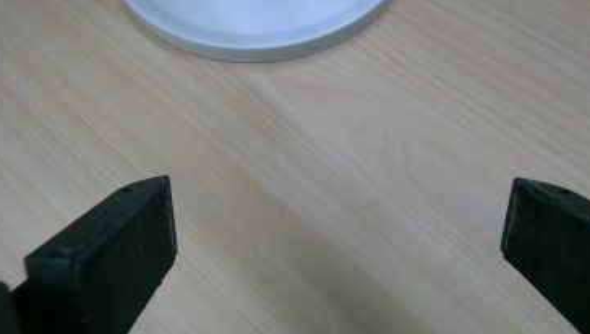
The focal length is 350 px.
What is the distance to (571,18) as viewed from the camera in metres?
0.22

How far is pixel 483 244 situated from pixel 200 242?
14.0 cm

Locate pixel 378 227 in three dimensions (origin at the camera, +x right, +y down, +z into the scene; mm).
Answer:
(42, 30, 175)

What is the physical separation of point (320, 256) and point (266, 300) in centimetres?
3.2

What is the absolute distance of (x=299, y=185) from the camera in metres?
0.18

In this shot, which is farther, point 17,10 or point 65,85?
point 17,10

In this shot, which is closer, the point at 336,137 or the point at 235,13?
the point at 336,137

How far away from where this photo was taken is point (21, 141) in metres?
0.20

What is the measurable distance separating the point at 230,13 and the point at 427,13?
12.4 cm

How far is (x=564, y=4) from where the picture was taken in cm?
22.1

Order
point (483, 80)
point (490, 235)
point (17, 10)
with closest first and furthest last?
1. point (490, 235)
2. point (483, 80)
3. point (17, 10)

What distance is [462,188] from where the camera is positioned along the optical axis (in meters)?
0.18

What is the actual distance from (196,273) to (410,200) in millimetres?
112

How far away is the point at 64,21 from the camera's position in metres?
0.23

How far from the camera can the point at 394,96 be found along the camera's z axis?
20.2 centimetres

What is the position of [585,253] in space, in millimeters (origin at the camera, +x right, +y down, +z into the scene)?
(59, 18, 69)

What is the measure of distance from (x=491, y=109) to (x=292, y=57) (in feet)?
0.39

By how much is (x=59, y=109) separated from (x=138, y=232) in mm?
176

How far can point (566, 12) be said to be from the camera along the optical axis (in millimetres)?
219

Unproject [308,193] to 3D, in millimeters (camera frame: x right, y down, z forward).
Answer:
(7, 14, 183)

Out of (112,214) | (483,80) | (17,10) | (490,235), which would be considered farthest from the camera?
(17,10)

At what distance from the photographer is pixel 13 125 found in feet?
0.67
